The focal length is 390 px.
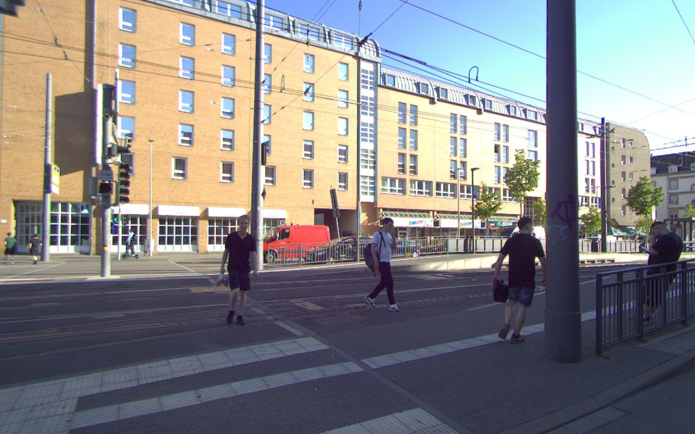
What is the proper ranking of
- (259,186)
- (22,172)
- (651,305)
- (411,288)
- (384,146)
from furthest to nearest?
(384,146) > (22,172) > (259,186) > (411,288) > (651,305)

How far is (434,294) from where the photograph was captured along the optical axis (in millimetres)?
9004

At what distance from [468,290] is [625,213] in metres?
71.5

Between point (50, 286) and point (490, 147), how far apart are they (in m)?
49.8

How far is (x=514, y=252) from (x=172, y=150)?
32.8 metres

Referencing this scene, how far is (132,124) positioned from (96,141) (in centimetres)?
317

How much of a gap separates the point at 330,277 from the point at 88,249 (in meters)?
25.7

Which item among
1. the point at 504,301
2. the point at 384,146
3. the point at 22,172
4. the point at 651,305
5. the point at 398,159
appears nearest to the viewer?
the point at 504,301

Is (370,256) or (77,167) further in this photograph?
(77,167)

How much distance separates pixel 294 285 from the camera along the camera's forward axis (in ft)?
34.6

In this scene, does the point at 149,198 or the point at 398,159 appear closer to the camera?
the point at 149,198

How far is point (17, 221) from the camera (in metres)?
29.9

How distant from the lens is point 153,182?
104 ft

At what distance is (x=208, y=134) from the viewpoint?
1343 inches

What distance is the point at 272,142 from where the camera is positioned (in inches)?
1448

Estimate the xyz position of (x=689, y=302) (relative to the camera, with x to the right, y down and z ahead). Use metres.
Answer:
(5.45, 1.31, 6.08)

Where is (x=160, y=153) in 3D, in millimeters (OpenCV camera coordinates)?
(-15331, -5014, 32174)

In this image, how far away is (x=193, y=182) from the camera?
33.3 m

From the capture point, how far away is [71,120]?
29.5 m

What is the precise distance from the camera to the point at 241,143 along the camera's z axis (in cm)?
3539

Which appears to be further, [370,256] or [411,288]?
[411,288]

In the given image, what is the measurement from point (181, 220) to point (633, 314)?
3307cm

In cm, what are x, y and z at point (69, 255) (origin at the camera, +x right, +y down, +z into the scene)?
(-1888, 256, 2666)
